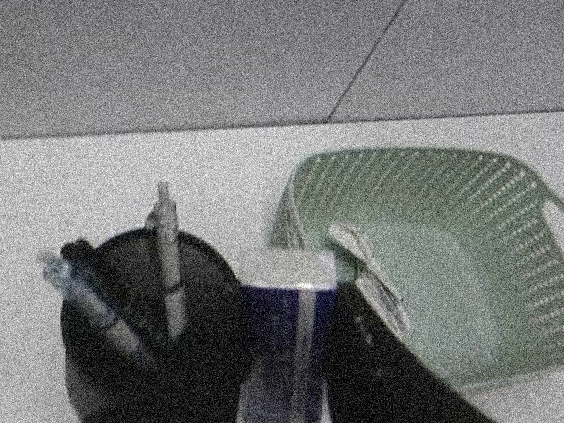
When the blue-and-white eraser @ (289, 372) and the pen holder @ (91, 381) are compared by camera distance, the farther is the pen holder.
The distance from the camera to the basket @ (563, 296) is 37.4 cm.
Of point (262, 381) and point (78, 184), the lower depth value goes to point (262, 381).
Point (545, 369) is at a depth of 32.9 cm.
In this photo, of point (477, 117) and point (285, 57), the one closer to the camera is point (285, 57).
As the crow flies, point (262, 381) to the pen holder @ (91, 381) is 13.6 cm.
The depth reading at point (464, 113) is 54.7 cm.
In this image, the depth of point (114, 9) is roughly 30.1 cm.
